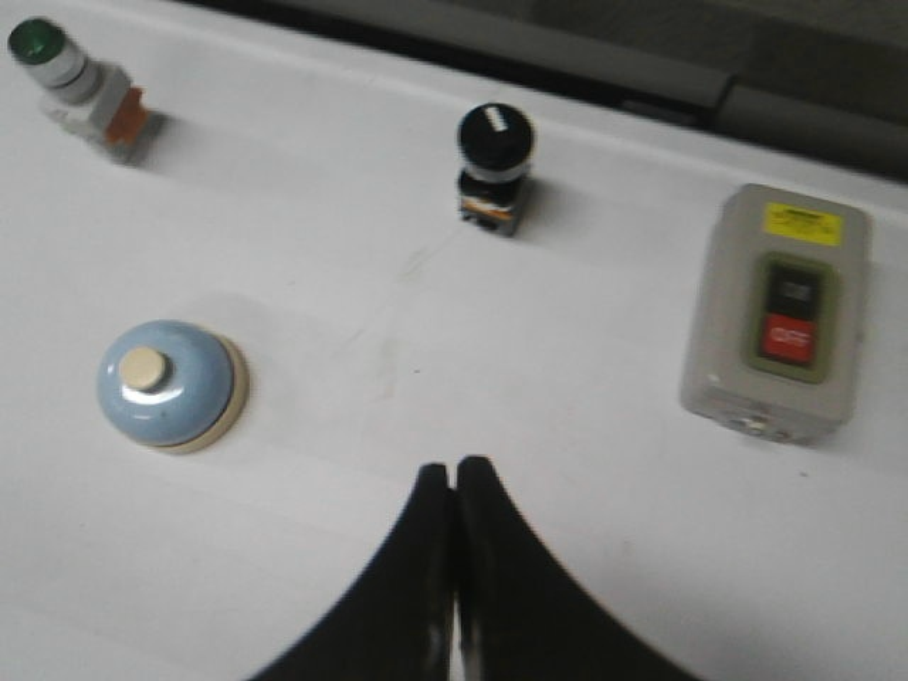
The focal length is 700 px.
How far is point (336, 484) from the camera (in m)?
0.33
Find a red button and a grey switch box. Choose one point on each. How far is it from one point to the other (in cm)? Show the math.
Red button: at (786, 336), depth: about 29.1 cm
Grey switch box: at (771, 369), depth: about 28.8 cm
Difference across the image: about 1.6 cm
Depth difference = 29.1 - 28.8 = 0.3 cm
Straight-line distance = sqrt(difference across the image^2 + depth difference^2) = sqrt(1.6^2 + 0.3^2) = 1.6 cm
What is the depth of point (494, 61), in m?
0.40
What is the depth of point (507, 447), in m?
0.33
